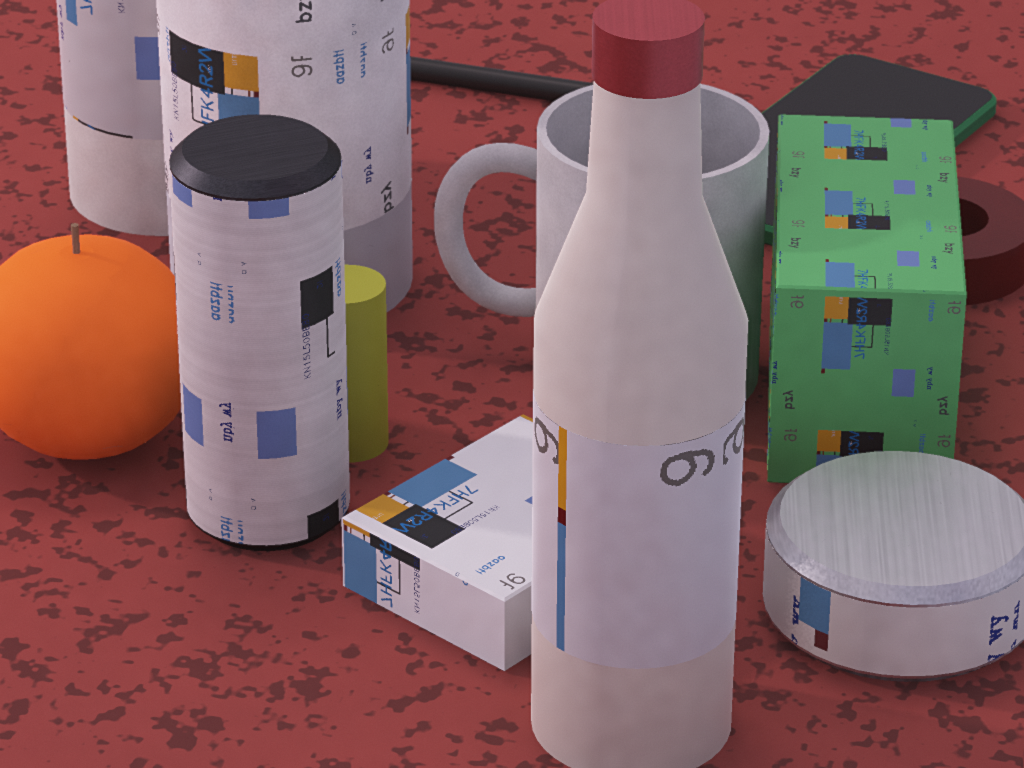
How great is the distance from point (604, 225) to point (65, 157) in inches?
18.22

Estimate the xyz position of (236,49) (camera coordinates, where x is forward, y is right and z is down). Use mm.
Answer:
(1219, -93, -113)

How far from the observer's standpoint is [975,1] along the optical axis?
1.52 meters

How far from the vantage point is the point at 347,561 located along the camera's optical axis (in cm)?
113.1

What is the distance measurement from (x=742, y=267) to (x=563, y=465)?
8.54 inches

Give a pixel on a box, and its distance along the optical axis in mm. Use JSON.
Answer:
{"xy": [864, 291], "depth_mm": 1152}

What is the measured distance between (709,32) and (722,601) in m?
0.50

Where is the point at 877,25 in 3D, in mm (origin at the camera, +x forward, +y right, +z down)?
(1499, 152, -149)

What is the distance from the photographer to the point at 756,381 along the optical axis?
49.02 inches

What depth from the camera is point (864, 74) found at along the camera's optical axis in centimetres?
144.0

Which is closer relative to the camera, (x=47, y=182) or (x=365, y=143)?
(x=365, y=143)

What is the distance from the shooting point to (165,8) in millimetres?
1235

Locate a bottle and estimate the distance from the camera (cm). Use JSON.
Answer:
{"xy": [638, 424], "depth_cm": 98.9}

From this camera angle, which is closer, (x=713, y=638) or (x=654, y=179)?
(x=654, y=179)

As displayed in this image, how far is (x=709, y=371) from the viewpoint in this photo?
38.88 inches

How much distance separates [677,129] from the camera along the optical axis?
0.96m

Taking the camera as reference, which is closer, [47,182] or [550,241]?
[550,241]

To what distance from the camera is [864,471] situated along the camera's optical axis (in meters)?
1.13

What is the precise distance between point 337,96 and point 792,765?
0.31 metres
